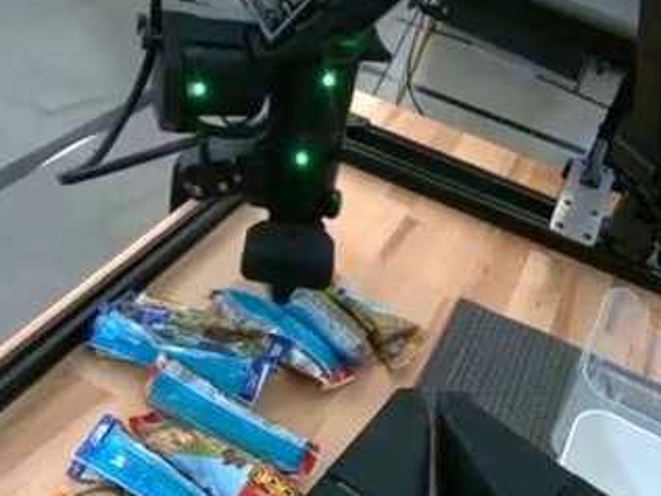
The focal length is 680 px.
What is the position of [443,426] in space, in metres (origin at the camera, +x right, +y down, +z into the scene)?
(0.015, 0.024, 0.090)

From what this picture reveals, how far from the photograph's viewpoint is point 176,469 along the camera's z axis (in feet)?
1.33

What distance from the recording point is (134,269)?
0.55 metres

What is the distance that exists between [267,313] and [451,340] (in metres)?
0.16

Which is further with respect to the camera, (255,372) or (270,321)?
(270,321)

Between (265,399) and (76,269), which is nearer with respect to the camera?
(265,399)

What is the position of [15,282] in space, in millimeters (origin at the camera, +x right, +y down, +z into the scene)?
(-759, 86, 1671)

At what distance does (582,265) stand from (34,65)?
231.1cm

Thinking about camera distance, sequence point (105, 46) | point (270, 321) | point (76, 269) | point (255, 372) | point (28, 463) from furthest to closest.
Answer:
point (105, 46), point (76, 269), point (270, 321), point (255, 372), point (28, 463)

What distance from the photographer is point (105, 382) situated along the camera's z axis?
472 millimetres

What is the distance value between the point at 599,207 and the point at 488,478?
0.72 m

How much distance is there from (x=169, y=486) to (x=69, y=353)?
0.483 ft

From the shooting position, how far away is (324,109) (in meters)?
0.45

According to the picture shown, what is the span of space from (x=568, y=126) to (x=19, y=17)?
2.27 m

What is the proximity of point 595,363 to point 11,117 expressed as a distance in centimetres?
210.6

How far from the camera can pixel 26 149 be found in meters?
2.09

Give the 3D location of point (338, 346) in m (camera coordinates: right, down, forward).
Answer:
(0.007, 0.076, 0.511)

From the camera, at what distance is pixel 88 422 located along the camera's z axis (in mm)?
444

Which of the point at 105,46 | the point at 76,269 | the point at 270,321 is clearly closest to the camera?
the point at 270,321

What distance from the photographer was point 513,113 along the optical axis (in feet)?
9.59

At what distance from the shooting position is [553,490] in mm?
68

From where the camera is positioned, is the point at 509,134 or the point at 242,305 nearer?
the point at 242,305

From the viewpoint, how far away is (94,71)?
2522mm
